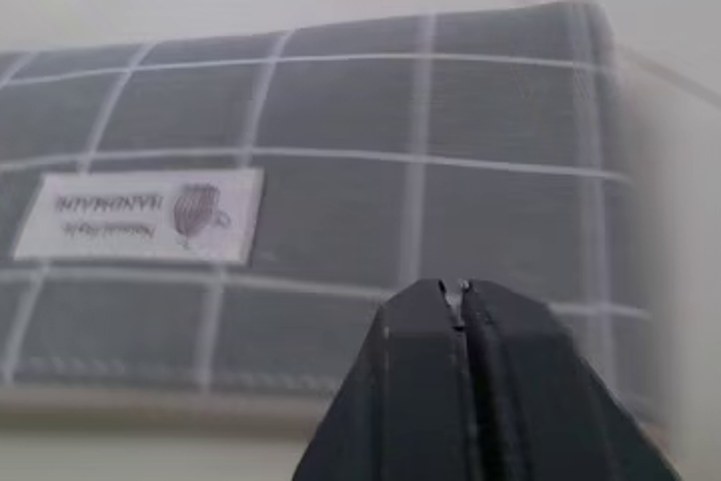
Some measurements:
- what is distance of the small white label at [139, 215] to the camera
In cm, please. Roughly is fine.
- The small white label at [139, 215] sits about 18 cm away.
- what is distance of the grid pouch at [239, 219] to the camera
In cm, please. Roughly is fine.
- The grid pouch at [239, 219] sits about 17 cm away.
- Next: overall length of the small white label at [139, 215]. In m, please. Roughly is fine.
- 0.05 m.
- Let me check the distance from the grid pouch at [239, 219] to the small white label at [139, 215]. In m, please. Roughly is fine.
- ~0.02 m
